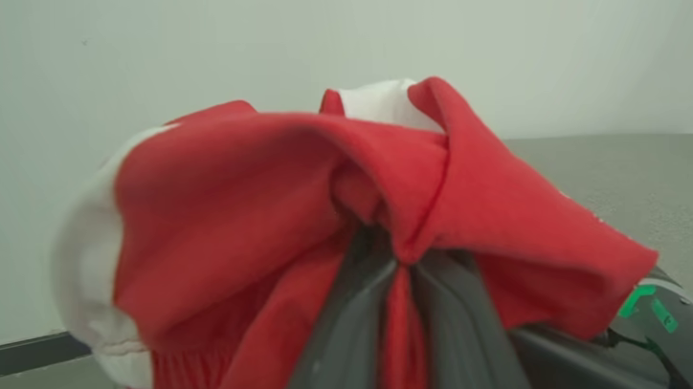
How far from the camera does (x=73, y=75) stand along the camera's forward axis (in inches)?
17.97

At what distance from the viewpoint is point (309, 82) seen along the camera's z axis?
0.577 meters

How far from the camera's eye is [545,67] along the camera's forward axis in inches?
29.82

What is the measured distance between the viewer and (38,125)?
46.9 centimetres

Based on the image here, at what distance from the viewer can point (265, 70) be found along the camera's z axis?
0.542 meters

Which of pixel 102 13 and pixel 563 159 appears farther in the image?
pixel 563 159

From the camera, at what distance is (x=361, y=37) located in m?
0.571

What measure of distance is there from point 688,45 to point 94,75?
1.125 m

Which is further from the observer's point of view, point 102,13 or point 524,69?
point 524,69

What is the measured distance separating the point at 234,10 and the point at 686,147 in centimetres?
104.6

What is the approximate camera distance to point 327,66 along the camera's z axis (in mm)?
574

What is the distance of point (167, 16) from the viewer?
462 mm

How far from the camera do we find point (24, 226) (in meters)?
0.523

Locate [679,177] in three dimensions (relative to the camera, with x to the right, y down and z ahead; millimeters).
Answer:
(618, -31, 780)

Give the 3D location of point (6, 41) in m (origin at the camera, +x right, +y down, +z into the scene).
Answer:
(-0.289, -0.131, 0.417)

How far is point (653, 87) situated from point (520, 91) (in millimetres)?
437

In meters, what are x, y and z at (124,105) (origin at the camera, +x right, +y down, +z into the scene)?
(-0.224, -0.092, 0.496)

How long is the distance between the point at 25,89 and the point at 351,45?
33.7 cm

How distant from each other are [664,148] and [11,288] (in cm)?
116.1

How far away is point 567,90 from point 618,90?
173 millimetres
